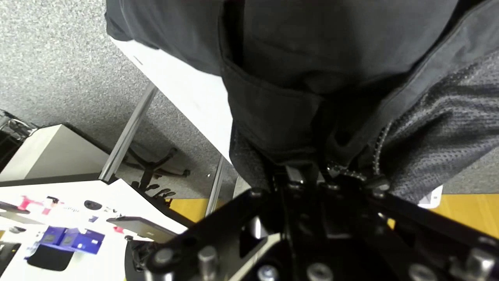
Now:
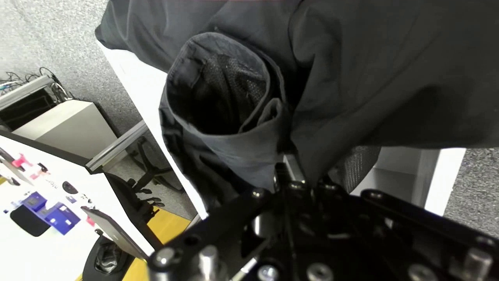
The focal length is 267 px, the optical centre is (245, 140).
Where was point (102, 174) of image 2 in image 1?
[120, 180]
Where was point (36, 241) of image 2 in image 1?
[65, 274]
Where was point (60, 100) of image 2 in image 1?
[24, 134]
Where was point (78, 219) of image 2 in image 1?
[103, 235]
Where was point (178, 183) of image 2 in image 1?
[179, 167]
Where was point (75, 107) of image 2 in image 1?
[45, 136]
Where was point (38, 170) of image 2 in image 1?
[50, 203]
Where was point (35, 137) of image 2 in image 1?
[23, 176]
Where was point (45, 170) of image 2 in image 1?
[56, 201]
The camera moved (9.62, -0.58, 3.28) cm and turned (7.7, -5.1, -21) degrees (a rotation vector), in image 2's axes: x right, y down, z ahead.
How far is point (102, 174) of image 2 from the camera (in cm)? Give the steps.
Same point in image 1: (120, 180)
Lens distortion: small
With the camera's turn undone = (120, 180) rotated by (-7.7, 5.1, 21) degrees = (133, 172)
Disparity in x = 133 − 102 = 31 px
Pixels from centre = 133 − 245 = -112 px
Depth = (focal length × move right − pixels from centre × move ahead) ÷ disparity = (267 × 9.62 − (-112) × 3.28) ÷ 31 = (2568.54 − (-367.36)) ÷ 31 = 2935.9 ÷ 31 = 94.7 cm
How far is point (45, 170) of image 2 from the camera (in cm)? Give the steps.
Same point in image 1: (56, 201)
Lens distortion: small
With the camera's turn undone = (56, 201) rotated by (-7.7, 5.1, 21) degrees = (71, 168)
Disparity in x = 71 − 45 = 26 px
Pixels from centre = 71 − 245 = -174 px
Depth = (focal length × move right − pixels from centre × move ahead) ÷ disparity = (267 × 9.62 − (-174) × 3.28) ÷ 26 = (2568.54 − (-570.72)) ÷ 26 = 3139.26 ÷ 26 = 120.7 cm
